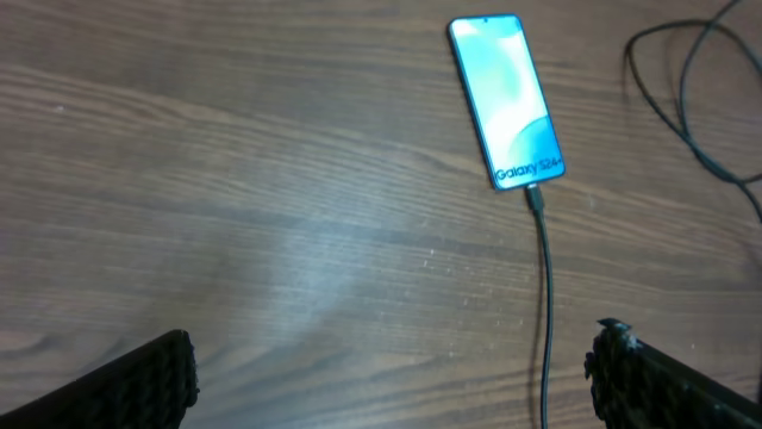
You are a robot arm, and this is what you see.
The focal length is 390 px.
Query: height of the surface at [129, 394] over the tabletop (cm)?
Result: around 19.3 centimetres
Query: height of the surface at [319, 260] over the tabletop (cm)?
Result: around 0.0 centimetres
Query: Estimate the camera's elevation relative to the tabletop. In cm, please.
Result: around 28.4 centimetres
